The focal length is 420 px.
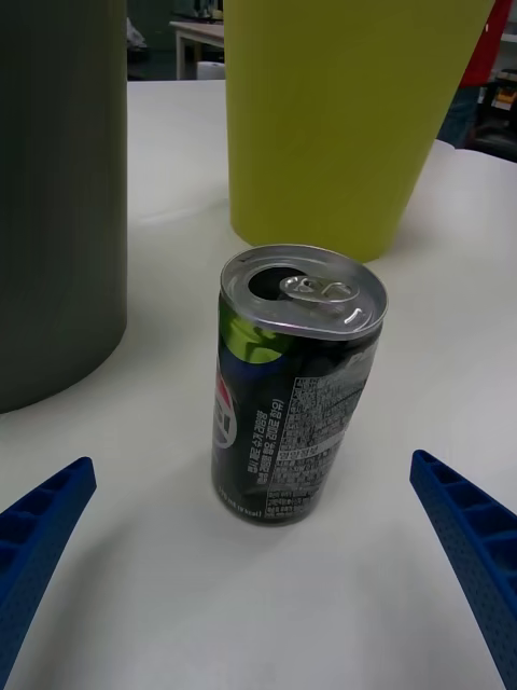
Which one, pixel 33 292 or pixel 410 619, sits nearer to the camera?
pixel 410 619

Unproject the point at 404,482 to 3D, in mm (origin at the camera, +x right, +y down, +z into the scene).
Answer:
(71, 65, 202)

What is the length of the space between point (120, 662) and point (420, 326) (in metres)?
0.259

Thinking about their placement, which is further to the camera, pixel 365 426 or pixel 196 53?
pixel 196 53

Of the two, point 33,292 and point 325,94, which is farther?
point 325,94

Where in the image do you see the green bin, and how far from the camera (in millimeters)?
[346,119], 277 millimeters

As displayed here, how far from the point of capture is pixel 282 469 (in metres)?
0.152

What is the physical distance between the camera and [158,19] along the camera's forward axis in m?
4.257

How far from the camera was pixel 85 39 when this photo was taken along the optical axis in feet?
0.478

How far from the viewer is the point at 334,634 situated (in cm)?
15.1

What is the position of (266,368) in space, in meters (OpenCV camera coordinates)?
(0.003, 0.006, 0.123)

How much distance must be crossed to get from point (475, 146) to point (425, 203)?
2.083 meters

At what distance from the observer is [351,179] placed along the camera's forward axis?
1.005 ft

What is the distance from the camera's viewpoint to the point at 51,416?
21.2cm

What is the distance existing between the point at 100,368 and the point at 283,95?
0.212m

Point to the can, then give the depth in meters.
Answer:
[294,383], 0.123 meters

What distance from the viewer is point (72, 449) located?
0.199 metres

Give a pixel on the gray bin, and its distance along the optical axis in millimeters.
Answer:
(58, 194), 164 millimeters

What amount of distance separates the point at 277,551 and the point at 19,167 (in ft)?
0.570

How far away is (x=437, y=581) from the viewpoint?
16.8 cm
